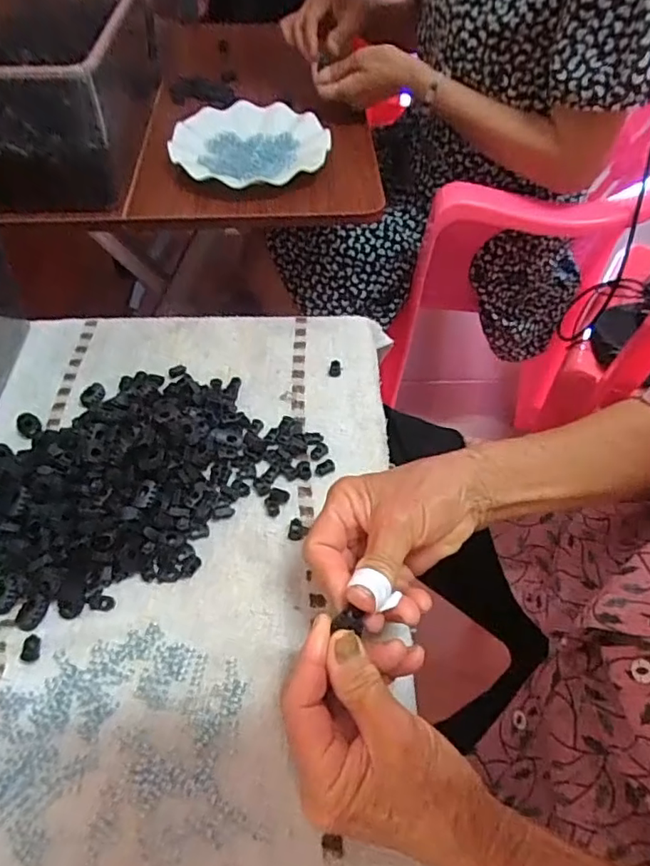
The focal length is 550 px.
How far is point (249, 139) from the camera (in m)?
0.651
